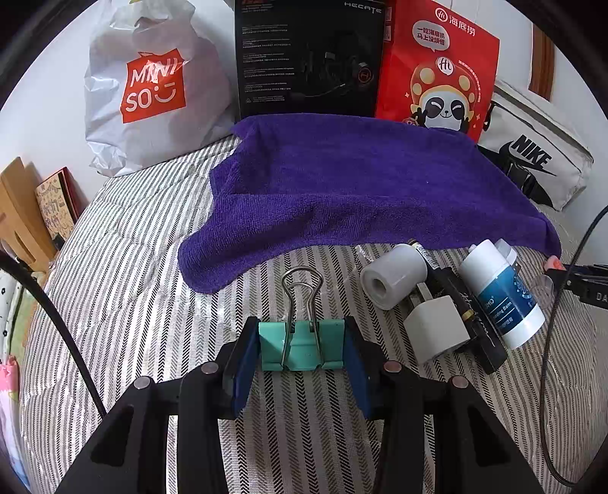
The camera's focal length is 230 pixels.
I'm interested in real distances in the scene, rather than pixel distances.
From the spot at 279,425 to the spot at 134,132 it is 0.33 m.
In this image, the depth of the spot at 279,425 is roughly 0.09 m.
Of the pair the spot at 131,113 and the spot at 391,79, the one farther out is the spot at 391,79.
